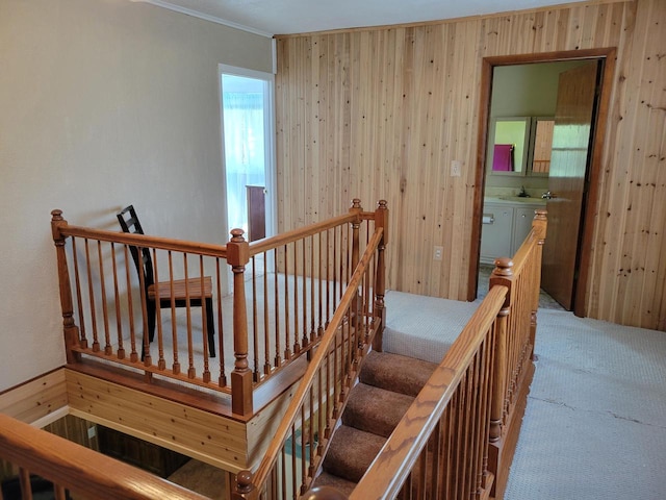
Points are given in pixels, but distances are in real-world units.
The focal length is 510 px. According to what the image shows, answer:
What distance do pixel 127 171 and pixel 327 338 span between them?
190 centimetres

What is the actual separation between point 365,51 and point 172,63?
5.42 ft

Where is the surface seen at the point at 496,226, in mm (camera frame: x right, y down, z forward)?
(1822, -260, 5633)

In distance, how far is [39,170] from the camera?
2.95 metres

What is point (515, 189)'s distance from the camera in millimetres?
5832

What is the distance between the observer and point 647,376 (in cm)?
305

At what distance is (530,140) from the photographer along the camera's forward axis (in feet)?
18.5

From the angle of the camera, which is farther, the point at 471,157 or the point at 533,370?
the point at 471,157

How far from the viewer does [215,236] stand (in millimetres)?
4398

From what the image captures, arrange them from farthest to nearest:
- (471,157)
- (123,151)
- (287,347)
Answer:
(471,157) > (123,151) > (287,347)

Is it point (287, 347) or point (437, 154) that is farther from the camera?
point (437, 154)

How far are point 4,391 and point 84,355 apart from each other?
51 cm

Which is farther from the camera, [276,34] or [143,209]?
[276,34]

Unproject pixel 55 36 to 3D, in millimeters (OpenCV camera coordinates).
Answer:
(-1637, -1256, 2990)

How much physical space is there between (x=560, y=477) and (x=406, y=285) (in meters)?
2.57

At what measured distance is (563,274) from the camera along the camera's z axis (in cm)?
424

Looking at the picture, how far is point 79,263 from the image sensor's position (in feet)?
10.6

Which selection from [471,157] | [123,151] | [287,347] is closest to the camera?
[287,347]

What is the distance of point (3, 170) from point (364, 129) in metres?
2.82

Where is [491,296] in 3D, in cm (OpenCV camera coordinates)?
(54, 16, 173)

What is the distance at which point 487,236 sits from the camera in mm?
5738

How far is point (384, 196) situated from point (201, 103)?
175 cm

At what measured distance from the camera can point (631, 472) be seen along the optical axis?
219 centimetres
